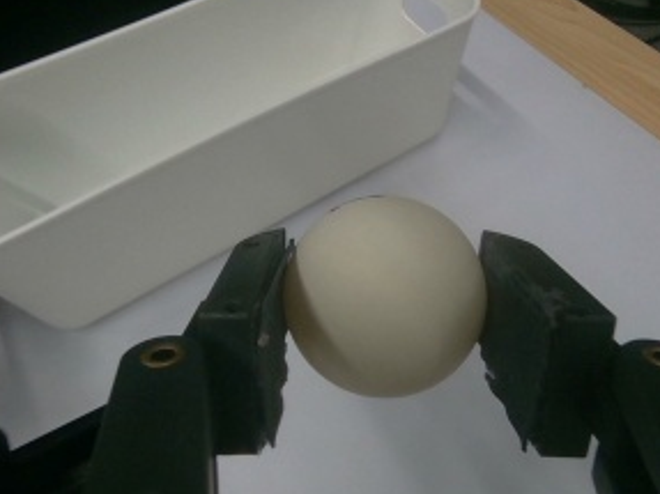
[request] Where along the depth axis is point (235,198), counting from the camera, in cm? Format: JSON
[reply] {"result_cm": 25.4}
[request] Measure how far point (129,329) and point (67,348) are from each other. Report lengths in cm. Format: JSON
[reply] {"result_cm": 3.4}
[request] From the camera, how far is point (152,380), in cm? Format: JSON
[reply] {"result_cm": 6.3}
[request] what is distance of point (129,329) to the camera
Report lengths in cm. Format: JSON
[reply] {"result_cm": 27.2}
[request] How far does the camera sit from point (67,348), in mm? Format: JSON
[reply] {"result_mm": 268}
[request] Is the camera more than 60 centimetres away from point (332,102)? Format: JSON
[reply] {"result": false}
